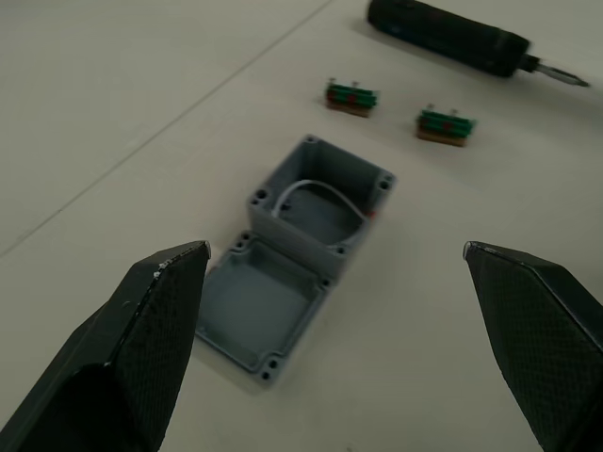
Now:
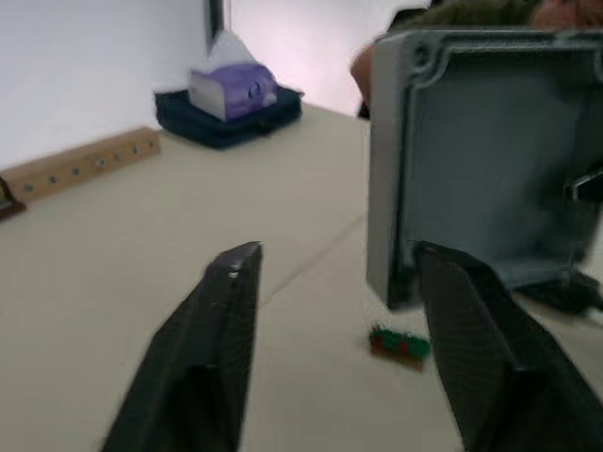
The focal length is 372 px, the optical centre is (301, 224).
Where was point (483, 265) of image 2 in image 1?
on the gripper
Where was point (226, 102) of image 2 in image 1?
out of view
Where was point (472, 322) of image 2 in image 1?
on the gripper
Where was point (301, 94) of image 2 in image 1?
out of view
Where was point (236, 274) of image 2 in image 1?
on the gripper
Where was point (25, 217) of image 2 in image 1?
out of view
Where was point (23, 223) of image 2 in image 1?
out of view
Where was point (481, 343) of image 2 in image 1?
on the gripper
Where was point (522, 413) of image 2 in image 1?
on the gripper
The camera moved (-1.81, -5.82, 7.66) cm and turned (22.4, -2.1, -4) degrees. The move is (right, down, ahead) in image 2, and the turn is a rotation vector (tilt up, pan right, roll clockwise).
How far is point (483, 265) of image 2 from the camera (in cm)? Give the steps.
Match in image 1: it moves with the camera, so can't triangulate
Depth ≈ 7.5 cm
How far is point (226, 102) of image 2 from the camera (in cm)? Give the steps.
Match in image 1: out of view, so can't triangulate
Depth ≈ 58.3 cm
